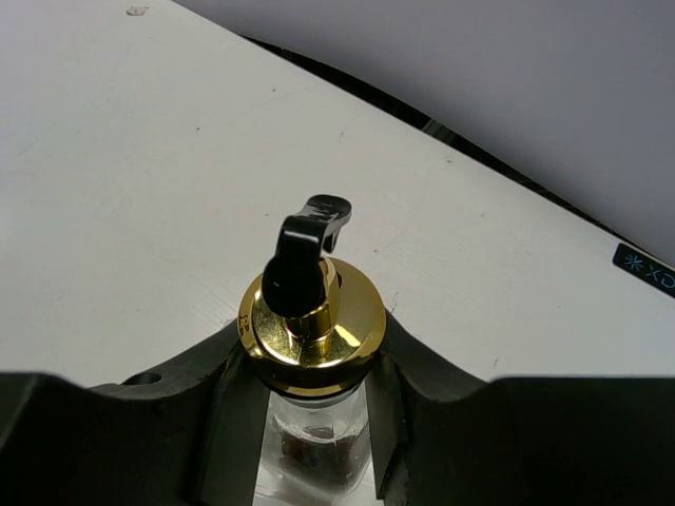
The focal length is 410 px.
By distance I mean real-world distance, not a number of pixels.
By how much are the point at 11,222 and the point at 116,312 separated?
16.2 centimetres

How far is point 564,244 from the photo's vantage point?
1.465 ft

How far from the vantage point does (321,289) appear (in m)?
0.098

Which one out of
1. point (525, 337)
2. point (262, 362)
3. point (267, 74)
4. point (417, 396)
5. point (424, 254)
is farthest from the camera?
point (267, 74)

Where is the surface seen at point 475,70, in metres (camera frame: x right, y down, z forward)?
(0.154, -0.212, 0.460)

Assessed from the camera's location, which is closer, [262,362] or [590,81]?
[262,362]

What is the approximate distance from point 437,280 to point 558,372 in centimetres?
13.8

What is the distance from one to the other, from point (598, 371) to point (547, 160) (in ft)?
0.799

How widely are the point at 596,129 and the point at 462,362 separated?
0.281m

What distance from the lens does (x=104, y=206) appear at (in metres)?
0.437

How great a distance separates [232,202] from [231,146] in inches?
3.27

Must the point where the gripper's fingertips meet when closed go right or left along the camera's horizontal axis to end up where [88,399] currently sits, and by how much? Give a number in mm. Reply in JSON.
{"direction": "left", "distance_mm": 19}

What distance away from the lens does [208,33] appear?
58.6 centimetres

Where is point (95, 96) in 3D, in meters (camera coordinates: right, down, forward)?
(-0.305, -0.205, 0.514)

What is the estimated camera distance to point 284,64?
22.06 inches

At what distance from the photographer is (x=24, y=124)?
1.590 ft

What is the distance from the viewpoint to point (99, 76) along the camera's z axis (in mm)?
531

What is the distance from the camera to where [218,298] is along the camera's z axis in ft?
1.292

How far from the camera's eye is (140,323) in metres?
0.378

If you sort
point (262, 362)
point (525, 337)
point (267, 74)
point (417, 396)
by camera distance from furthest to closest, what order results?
point (267, 74) → point (525, 337) → point (262, 362) → point (417, 396)

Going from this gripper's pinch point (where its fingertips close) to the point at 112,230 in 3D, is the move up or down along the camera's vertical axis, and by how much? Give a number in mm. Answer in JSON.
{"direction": "up", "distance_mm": 46}

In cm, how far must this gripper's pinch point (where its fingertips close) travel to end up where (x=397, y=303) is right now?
26.2

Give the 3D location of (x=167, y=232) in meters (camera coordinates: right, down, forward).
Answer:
(-0.176, -0.028, 0.426)

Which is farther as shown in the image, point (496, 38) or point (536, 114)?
point (536, 114)

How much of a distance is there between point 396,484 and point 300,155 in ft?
1.454

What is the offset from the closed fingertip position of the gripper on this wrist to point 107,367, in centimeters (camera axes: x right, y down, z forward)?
(-19.5, 7.8, 20.8)

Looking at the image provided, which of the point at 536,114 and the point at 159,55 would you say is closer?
the point at 536,114
